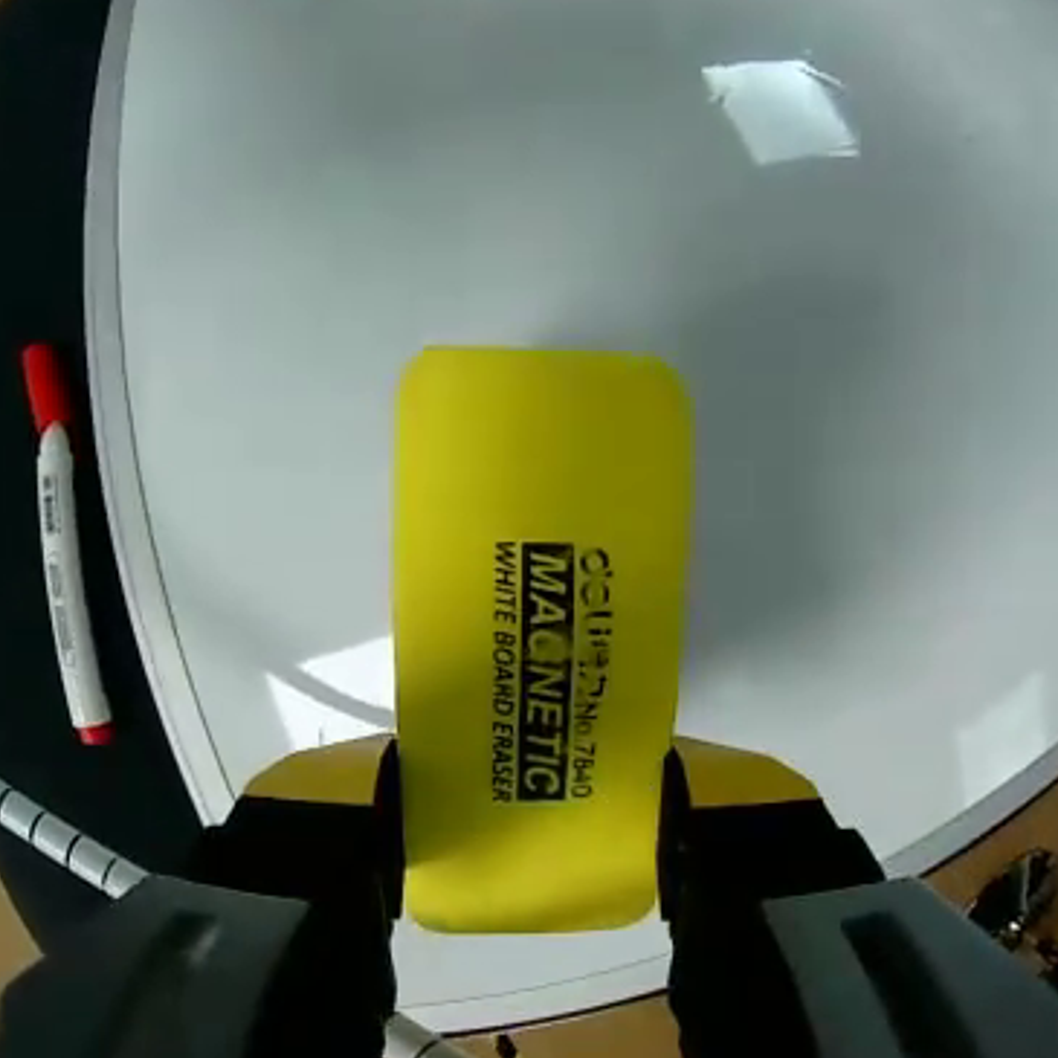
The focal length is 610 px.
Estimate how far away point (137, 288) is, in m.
0.18
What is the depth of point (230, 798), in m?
0.16
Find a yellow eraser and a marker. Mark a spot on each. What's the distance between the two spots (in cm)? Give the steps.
Yellow eraser: at (537, 459), depth ≈ 9.0 cm
Marker: at (88, 705), depth ≈ 16.2 cm
Offset in the image plane ≈ 17.6 cm
Depth offset = 16.2 − 9.0 = 7.2 cm
Distance = √(offset in the image plane² + depth offset²) = √(17.6² + 7.2²) = 19.0 cm
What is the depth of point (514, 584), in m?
0.09
